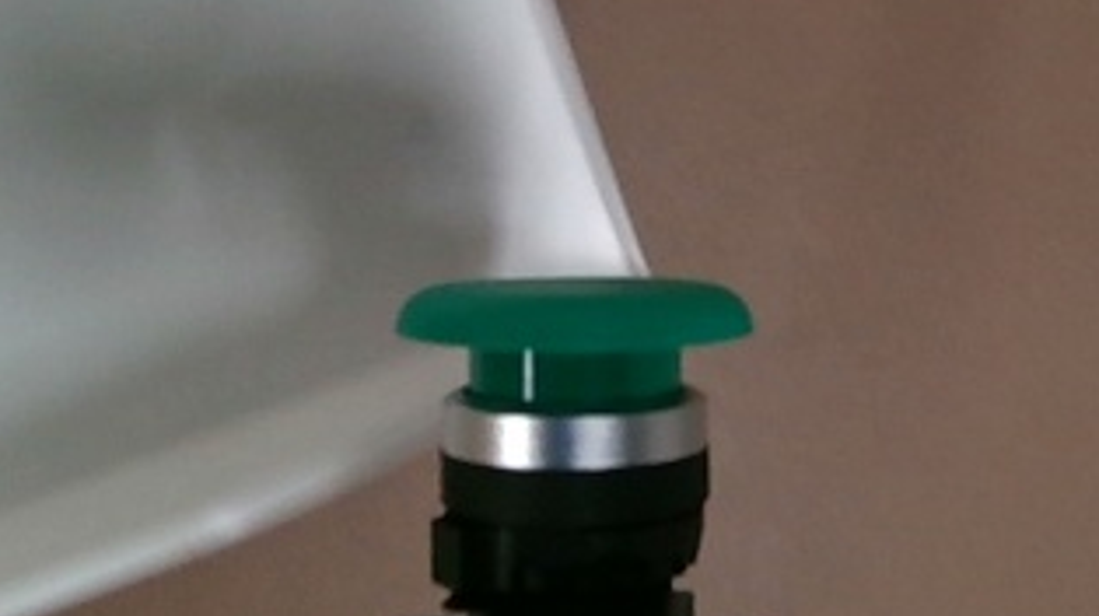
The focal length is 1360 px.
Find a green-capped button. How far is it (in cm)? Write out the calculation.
Location: (565, 344)
Endpoints: (574, 278), (574, 411)
Size in pixels = 411 - 278 = 133 px
Physical size ≈ 1.4 cm
Depth = focal length · physical size / size in pixels = 1360 · 1.4 / 133 = 14.3 cm
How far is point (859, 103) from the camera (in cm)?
36.0
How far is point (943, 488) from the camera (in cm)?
37.5
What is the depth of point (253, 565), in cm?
34.7
